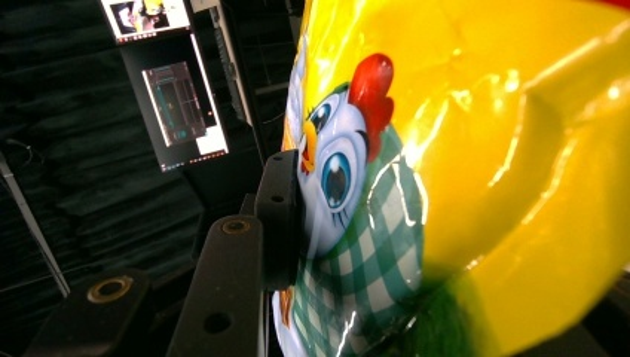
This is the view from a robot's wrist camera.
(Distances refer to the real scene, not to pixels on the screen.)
<question>What is the Euclidean distance between the point at (82, 118) and the point at (394, 290)?</question>
<answer>2.50 m</answer>
<question>Quick one: the point at (176, 179) nearer the lens than the point at (335, 305)? (yes/no)</question>
<answer>no</answer>
<question>How far into the scene is the point at (385, 234), counting from the camera?</question>
<answer>0.06 m</answer>
<question>Find out if the point at (82, 118) is farther than 3 m from the camera
(yes/no)</question>
<answer>no</answer>
<question>Does the point at (394, 290) appear deeper in the image than the point at (100, 171)? (yes/no)</question>
<answer>no</answer>
<question>How far does the point at (152, 158) lie from the point of view of this shot?</question>
<answer>2.17 m</answer>
